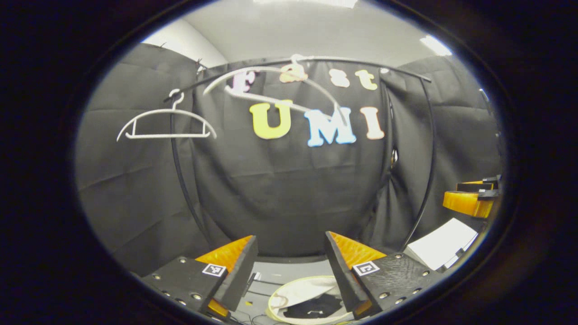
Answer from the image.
### Checking: how far is point x=204, y=245 from my camera right now?
A. 10.9 cm
B. 21.5 cm
C. 83.3 cm
D. 42.3 cm
C

### How far away from the viewer does point x=244, y=150 sit?
A. 209.7 cm
B. 48.9 cm
C. 101.3 cm
D. 23.6 cm
C

### Quick one: depth of point x=229, y=238?
A. 14.5 cm
B. 106.7 cm
C. 28.2 cm
D. 54.9 cm
B

### closer one? point x=309, y=249 / point x=219, y=117
A. point x=309, y=249
B. point x=219, y=117
B

### From where this photo was taken, how far away is point x=237, y=206?
A. 68.2 cm
B. 101.9 cm
B

### how far away is point x=365, y=122 from the camera in this shot
A. 103.2 cm
B. 164.4 cm
C. 64.8 cm
D. 40.7 cm
A

### I'm wondering how far point x=237, y=206 is from point x=229, y=238.
A. 12.5 cm
B. 27.8 cm
C. 18.7 cm
D. 41.3 cm
D

